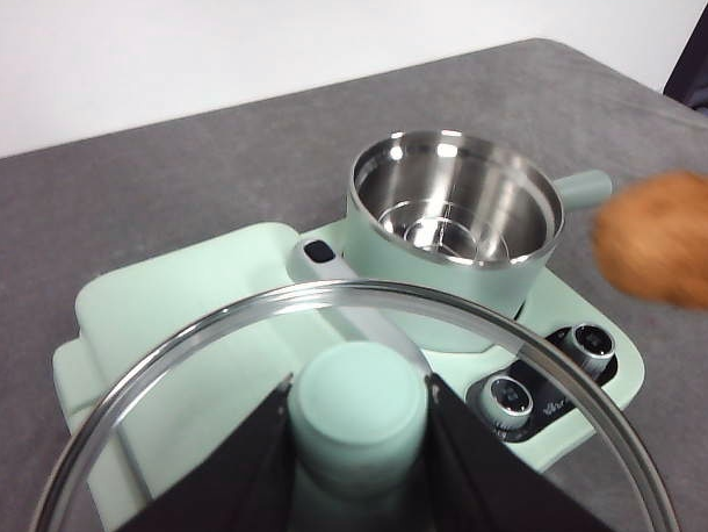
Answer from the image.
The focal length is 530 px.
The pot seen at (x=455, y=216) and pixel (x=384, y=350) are 0.348 meters apart.
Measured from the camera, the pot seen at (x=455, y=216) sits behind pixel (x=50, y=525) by 0.321 meters.
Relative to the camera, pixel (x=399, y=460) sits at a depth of 0.103 meters.
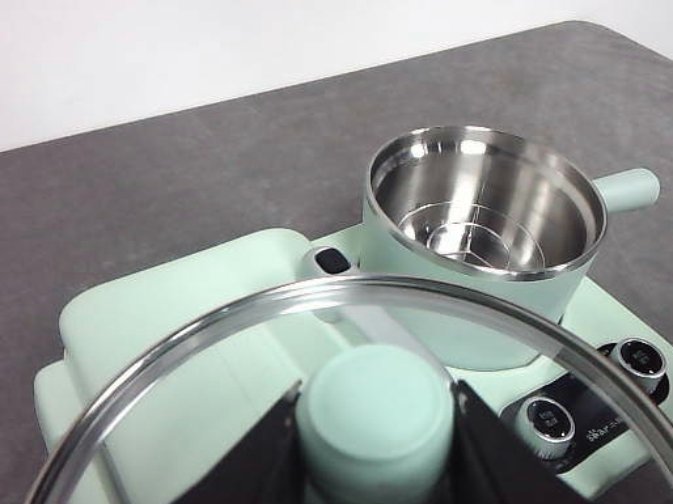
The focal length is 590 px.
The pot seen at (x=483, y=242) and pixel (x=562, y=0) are 0.689 meters apart.
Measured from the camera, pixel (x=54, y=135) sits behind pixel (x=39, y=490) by 0.502 meters.
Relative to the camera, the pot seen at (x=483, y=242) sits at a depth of 0.443 meters.
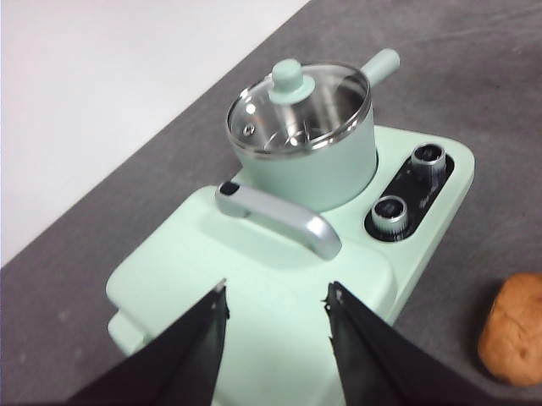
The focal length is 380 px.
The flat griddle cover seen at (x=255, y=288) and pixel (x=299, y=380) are 0.088 meters apart.
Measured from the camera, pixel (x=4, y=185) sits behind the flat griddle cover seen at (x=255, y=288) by 0.255 meters.
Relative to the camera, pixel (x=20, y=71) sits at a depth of 0.567 meters.
